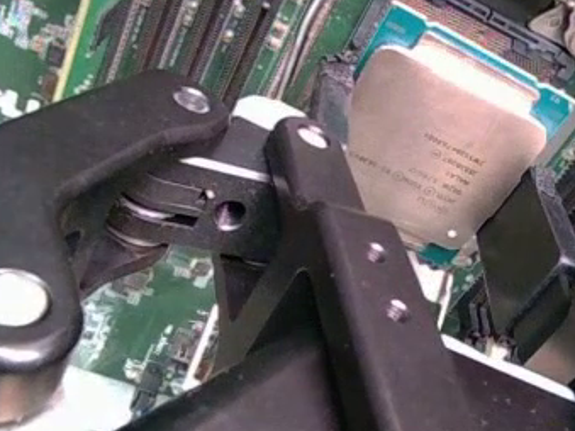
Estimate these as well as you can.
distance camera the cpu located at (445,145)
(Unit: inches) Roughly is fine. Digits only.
6
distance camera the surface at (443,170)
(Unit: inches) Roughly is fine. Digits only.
6
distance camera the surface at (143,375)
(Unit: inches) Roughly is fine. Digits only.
9
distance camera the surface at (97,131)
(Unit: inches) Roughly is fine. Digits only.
4
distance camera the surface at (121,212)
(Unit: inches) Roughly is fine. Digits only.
4
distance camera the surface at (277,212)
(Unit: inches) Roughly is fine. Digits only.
4
